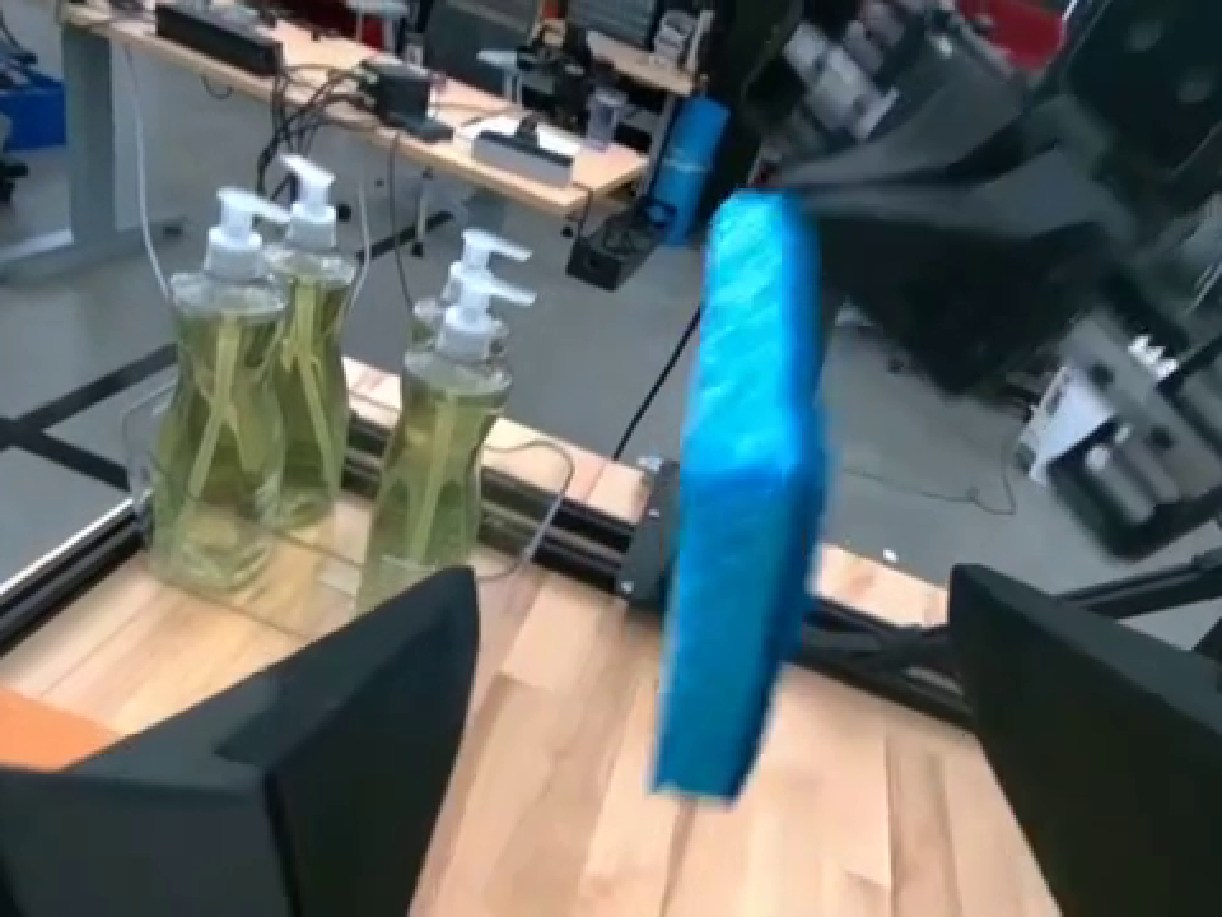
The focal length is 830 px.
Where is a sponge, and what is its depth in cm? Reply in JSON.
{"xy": [737, 485], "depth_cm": 9.5}
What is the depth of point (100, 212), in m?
2.467
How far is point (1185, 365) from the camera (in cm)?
19.3
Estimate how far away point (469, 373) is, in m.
0.452
